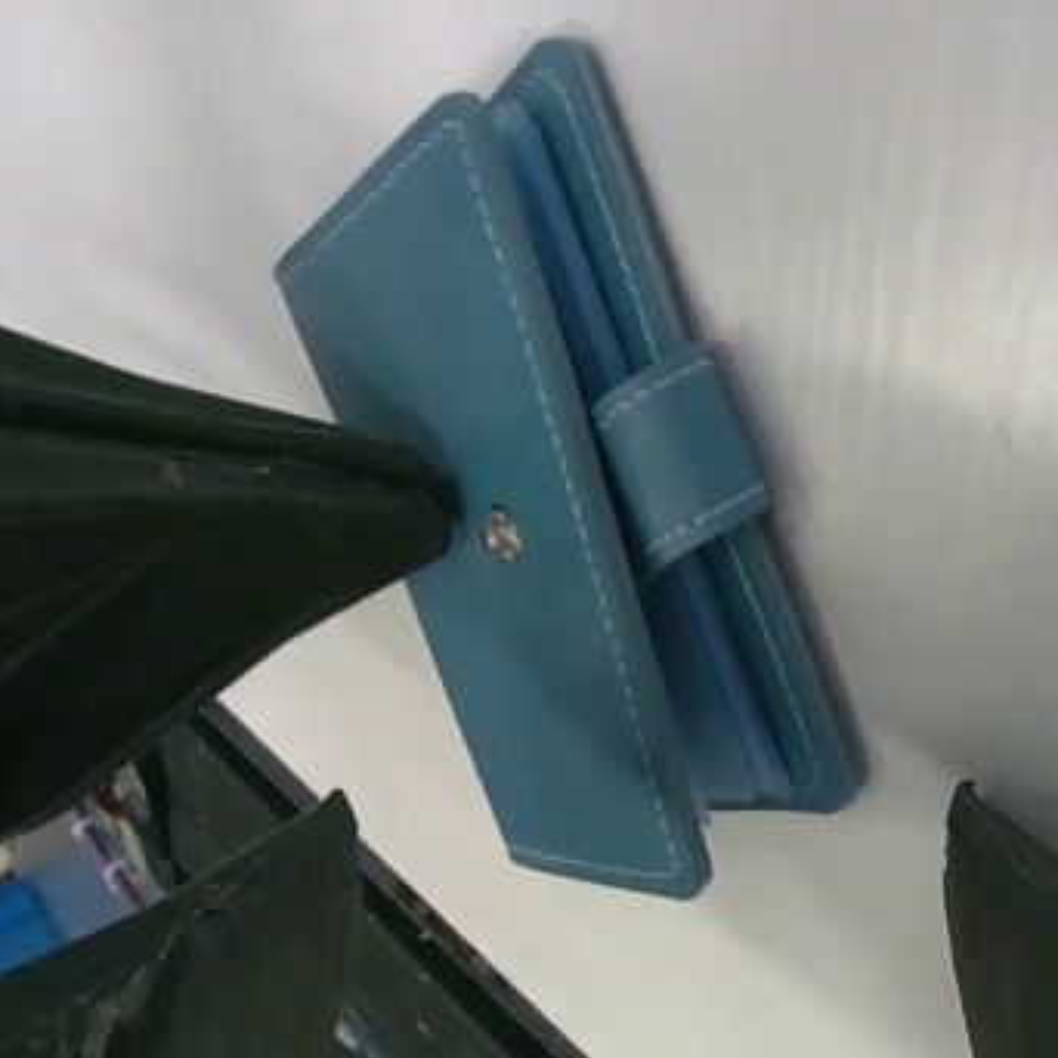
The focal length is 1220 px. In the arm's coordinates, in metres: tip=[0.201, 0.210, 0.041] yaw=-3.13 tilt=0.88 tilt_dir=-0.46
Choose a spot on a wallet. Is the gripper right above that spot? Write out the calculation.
Wallet: pixel (487, 313)
Where the gripper would land: (756, 769)
Error right in the picture ~ -0.040 m
Error up in the picture ~ 0.054 m
Picture right, in the arm's axes = (cos(yaw), sin(yaw)) = (cos(-3.13), sin(-3.13)) = (-1.000, -0.012)
Picture up, in the arm's axes = (-sin(yaw), cos(yaw)) = (0.012, -1.000)
Move = error right * picture right + error up * picture up = -0.040 * (-1.000, -0.012) + 0.054 * (0.012, -1.000) = (0.041, -0.054) m
Goal = tip + move = (0.201, 0.210) + (0.041, -0.054) = (0.242, 0.156) m
Length of the move = sqrt(0.041**2 + (-0.054)**2) = 0.068 m
Lined up (within 0.02 m)? 0.068 >= 0.02, so no
